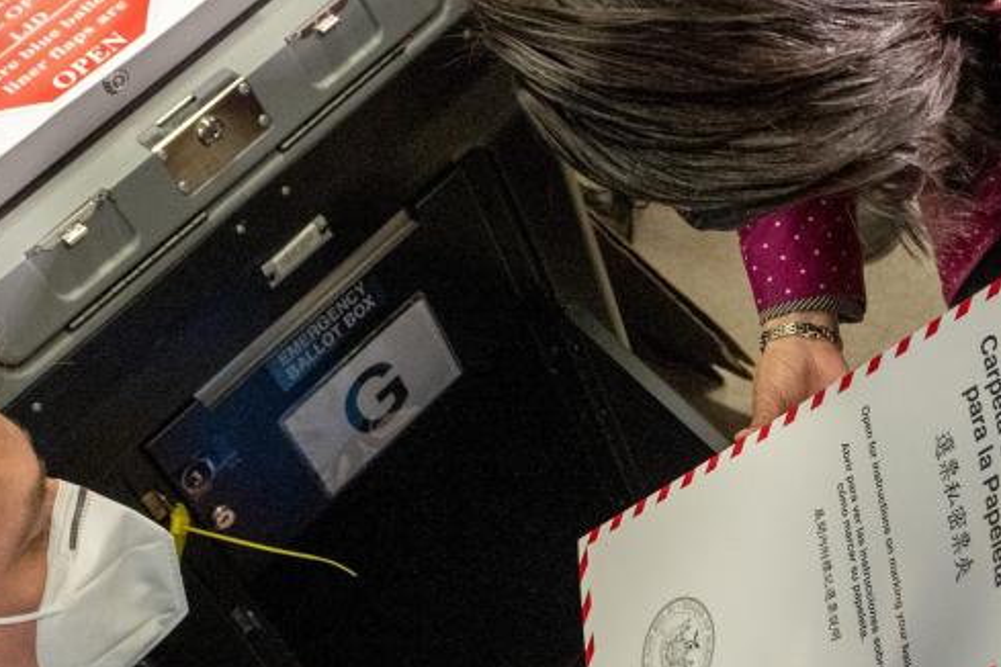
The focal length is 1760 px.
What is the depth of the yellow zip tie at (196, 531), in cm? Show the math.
Opposite edges: (167, 512), (352, 578)
Physical size ≈ 19.9 cm
Size in the image = √((352 − 167)² + (578 − 512)²) = 196 px
Depth = focal length × physical size ÷ size in the image = 1760 × 19.9 ÷ 196 = 178.7 cm
